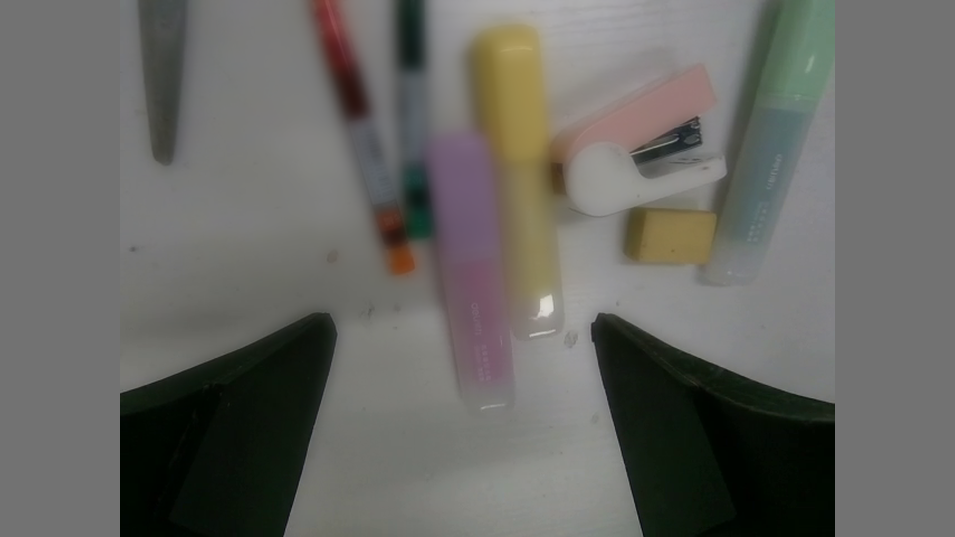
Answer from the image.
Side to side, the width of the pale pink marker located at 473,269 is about 0.023 m.
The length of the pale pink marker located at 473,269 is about 0.114 m.
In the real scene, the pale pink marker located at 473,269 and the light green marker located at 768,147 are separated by 0.126 m, point to point.
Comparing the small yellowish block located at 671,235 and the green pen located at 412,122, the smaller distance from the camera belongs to the green pen.
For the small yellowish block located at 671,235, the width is 0.022 m.
